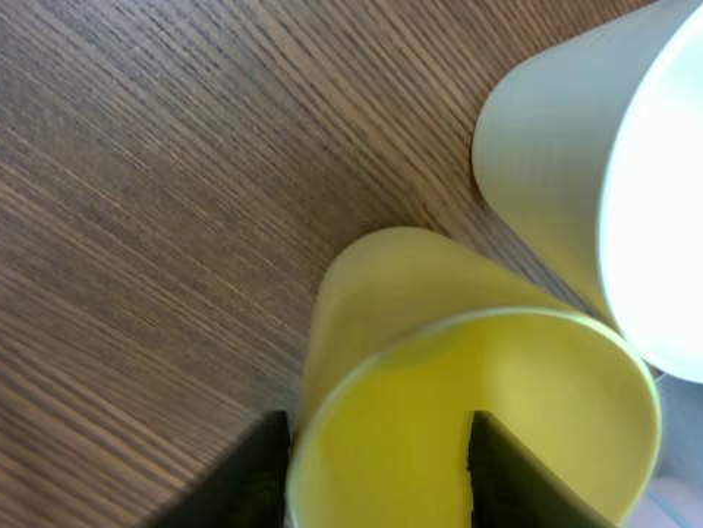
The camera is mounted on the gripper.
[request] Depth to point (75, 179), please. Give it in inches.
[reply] That's 5.7in.
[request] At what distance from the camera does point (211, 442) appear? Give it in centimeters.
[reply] 18.1cm from the camera.
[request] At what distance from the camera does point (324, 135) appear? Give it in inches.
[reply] Close to 5.8in.
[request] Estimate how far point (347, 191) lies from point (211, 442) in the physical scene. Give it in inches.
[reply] I'd say 4.2in.
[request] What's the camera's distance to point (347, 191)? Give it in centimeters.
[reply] Its depth is about 15.4cm.
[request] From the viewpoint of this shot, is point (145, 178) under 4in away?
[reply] No.
